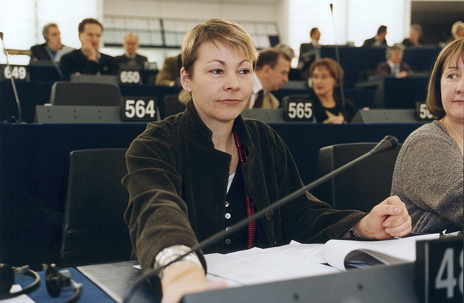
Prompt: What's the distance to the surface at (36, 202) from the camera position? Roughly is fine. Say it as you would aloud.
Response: Seven feet.

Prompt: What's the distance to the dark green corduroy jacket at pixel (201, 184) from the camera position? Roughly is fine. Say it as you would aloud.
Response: Five feet.

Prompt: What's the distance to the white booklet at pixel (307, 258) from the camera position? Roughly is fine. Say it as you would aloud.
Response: Four feet.

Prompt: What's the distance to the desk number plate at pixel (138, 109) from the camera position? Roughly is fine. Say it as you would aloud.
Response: Eight feet.

